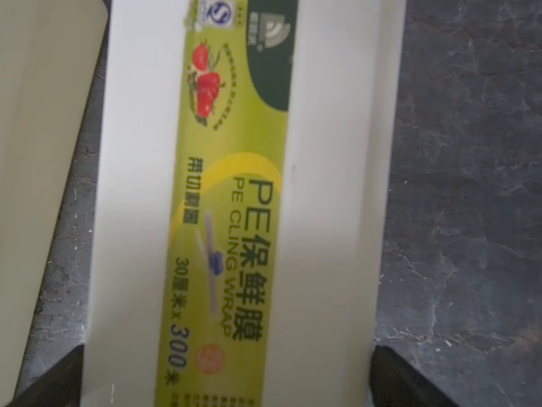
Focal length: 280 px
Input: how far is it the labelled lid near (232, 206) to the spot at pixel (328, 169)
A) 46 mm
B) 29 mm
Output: B
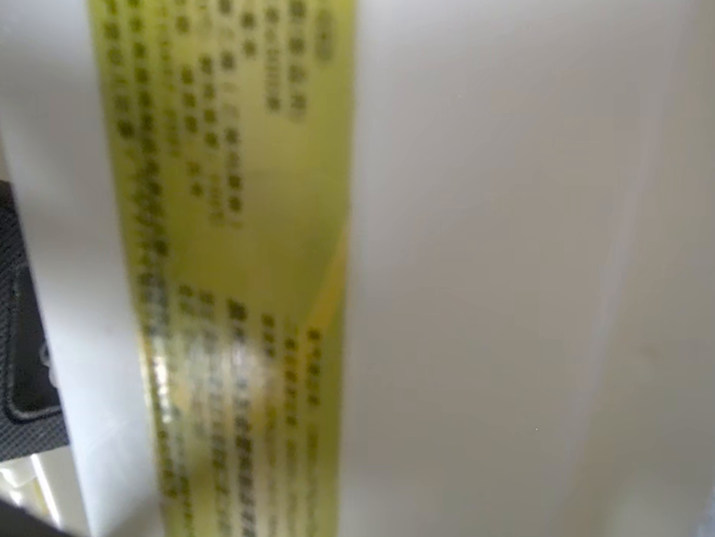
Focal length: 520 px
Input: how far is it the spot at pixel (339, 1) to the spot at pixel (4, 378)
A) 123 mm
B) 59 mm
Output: A
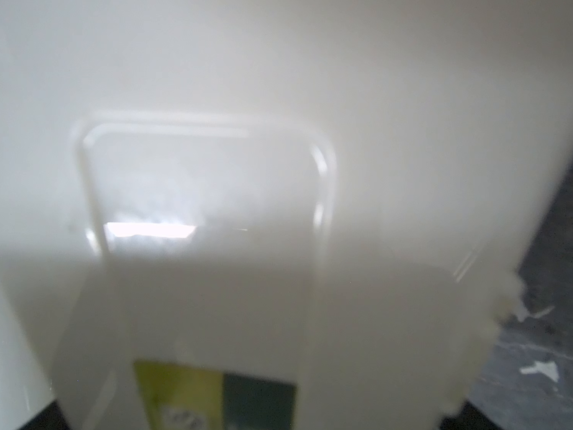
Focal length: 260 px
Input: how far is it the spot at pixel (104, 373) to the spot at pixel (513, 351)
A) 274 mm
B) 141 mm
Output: B
